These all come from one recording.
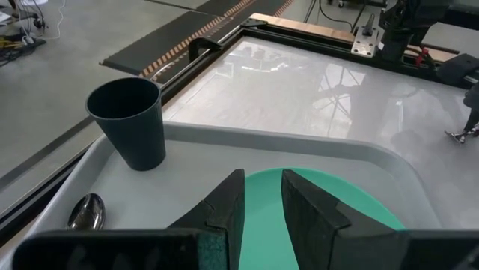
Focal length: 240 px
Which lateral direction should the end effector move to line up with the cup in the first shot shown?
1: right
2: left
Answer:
2
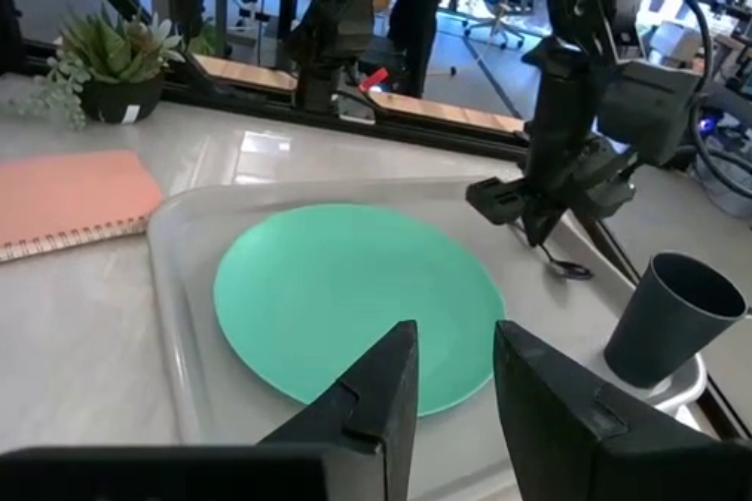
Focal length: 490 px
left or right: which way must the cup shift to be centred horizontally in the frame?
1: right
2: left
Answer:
2
